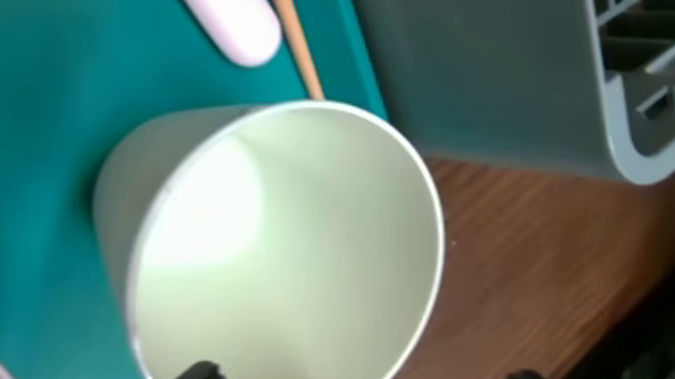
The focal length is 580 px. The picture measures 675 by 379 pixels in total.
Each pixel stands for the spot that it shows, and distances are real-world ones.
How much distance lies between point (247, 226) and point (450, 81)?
81mm

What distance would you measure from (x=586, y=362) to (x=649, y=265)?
0.265ft

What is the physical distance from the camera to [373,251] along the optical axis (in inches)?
6.22

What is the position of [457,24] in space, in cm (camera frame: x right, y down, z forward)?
(3.6, -5.0, 17.4)

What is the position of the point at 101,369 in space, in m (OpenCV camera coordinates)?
(-0.077, 0.059, 0.194)

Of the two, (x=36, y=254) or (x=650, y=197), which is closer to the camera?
(x=36, y=254)

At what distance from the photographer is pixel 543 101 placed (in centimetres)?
16.4

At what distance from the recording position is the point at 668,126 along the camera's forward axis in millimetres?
181

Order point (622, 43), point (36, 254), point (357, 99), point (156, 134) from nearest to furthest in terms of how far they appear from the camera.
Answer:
point (156, 134) < point (36, 254) < point (357, 99) < point (622, 43)

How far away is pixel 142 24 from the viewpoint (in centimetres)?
17.8

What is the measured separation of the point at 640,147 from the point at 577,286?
18.9cm

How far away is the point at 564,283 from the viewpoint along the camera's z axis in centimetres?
32.8

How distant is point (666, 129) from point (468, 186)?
104mm

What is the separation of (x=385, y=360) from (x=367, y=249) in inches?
1.17

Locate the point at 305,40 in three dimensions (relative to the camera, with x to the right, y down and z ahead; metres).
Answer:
(-0.011, -0.053, 0.205)

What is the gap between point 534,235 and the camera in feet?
1.00

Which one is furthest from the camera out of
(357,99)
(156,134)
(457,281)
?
(457,281)

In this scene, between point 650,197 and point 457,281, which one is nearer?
point 457,281

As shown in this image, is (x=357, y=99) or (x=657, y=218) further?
(x=657, y=218)

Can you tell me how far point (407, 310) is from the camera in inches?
5.88

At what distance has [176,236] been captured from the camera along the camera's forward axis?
185 millimetres

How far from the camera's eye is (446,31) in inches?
7.04
